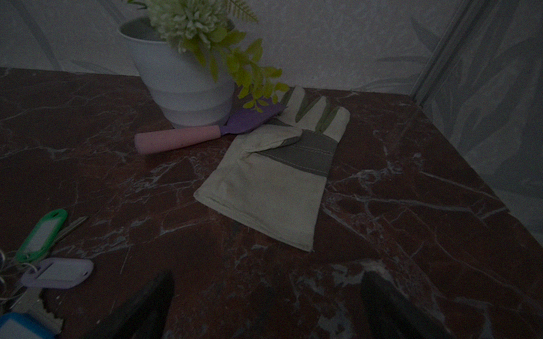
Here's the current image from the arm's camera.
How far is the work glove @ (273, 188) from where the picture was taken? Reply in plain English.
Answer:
From the lens, the work glove @ (273, 188) is about 213mm away.
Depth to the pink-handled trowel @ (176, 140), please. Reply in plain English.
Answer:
The camera's distance to the pink-handled trowel @ (176, 140) comes out to 243mm.
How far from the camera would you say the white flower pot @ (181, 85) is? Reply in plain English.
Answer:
The photo places the white flower pot @ (181, 85) at a depth of 213mm.
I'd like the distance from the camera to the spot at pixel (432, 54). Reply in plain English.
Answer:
Along the camera's viewing axis, the spot at pixel (432, 54) is 373mm out.
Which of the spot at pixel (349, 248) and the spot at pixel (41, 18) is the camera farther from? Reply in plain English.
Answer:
Checking the spot at pixel (349, 248) against the spot at pixel (41, 18), the farther from the camera turns out to be the spot at pixel (41, 18).
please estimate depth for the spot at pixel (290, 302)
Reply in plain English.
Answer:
From the lens, the spot at pixel (290, 302) is about 149mm away.
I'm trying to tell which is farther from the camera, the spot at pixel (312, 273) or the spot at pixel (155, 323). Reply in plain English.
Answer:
From the camera's viewpoint, the farther of the spot at pixel (312, 273) and the spot at pixel (155, 323) is the spot at pixel (312, 273).
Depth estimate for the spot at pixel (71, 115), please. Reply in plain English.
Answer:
The distance between the lens and the spot at pixel (71, 115) is 300mm.
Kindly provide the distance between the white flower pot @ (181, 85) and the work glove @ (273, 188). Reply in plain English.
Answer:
Going straight from the white flower pot @ (181, 85) to the work glove @ (273, 188) covers 148mm.
